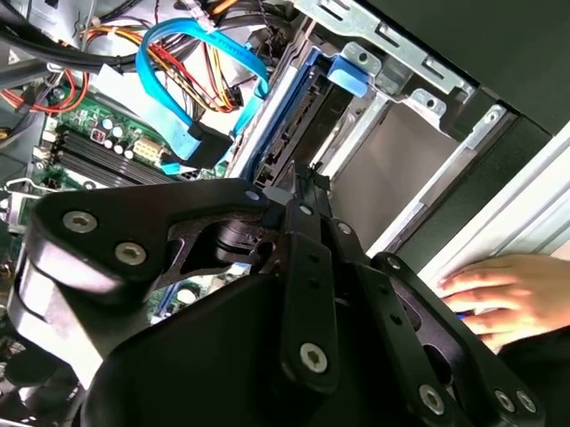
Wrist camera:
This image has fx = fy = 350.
1. distance from camera to the green motherboard seen at [98, 133]? Use inches.
11.7in
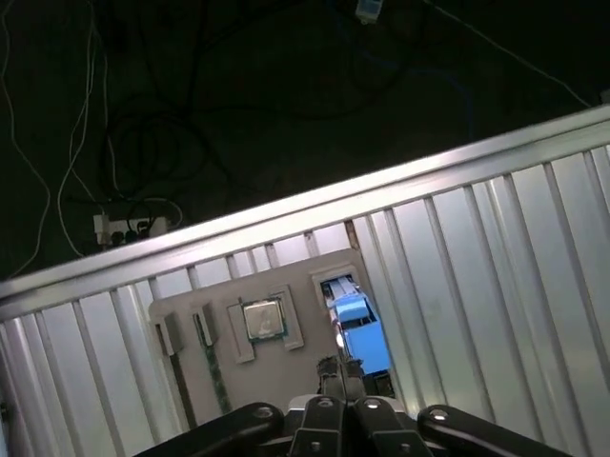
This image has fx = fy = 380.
2. distance from camera to the grey fixture plate seen at [286, 276]? Use inches.
14.0in
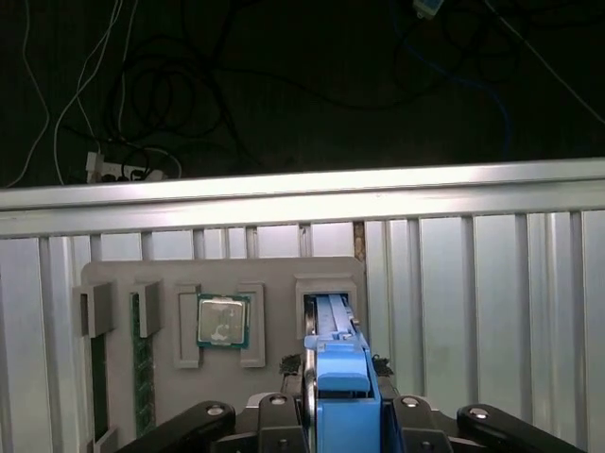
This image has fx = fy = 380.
3. distance from camera to the grey tray seen at [150, 274]? Use inches.
10.7in
